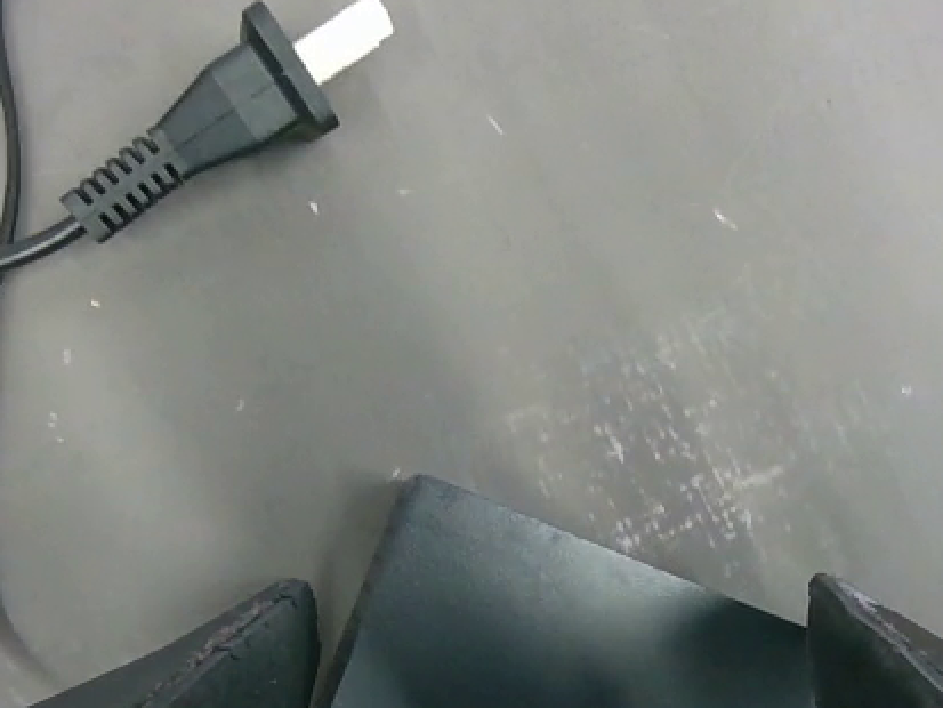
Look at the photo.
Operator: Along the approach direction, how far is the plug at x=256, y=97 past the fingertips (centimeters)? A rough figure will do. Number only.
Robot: 5
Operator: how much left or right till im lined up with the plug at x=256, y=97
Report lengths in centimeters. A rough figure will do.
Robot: left by 5
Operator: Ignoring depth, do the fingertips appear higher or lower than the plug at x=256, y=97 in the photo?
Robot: lower
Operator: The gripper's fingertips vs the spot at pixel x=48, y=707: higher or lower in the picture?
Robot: higher
